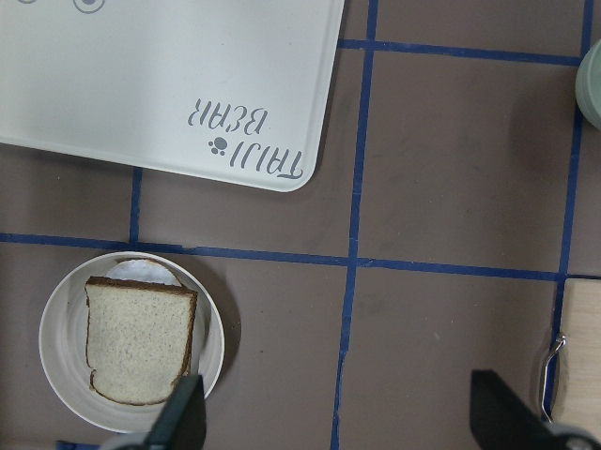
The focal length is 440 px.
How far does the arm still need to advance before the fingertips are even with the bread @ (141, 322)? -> about 28.0 centimetres
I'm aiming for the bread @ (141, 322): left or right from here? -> left
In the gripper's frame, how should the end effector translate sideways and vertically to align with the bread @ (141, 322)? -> 17.8 centimetres left, 7.4 centimetres down
